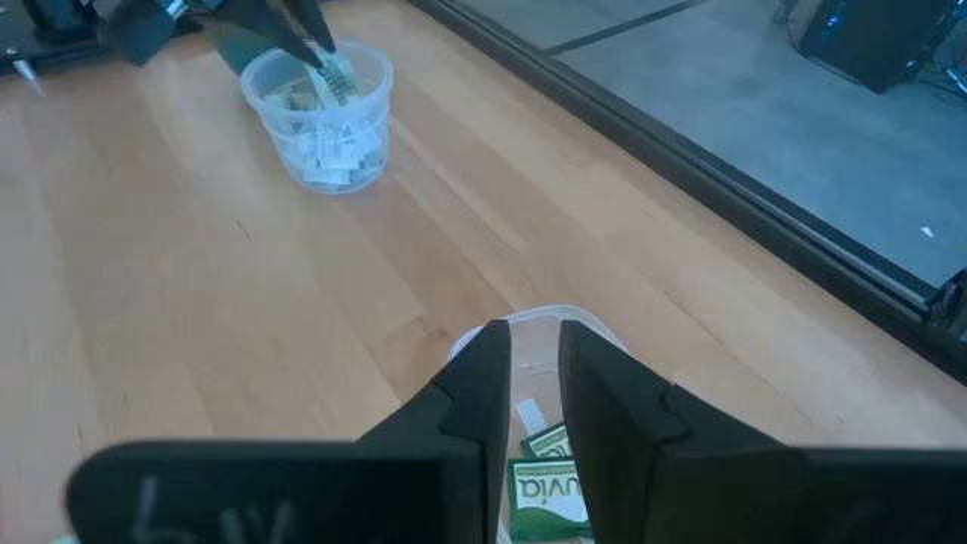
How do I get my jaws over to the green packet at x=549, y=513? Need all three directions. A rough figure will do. Along the gripper's own axes, the green packet at x=549, y=513 is offset from the fingertips by 2 cm right, 14 cm down and 8 cm forward.
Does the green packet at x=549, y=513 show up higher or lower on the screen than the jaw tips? The green packet at x=549, y=513 is lower in the frame.
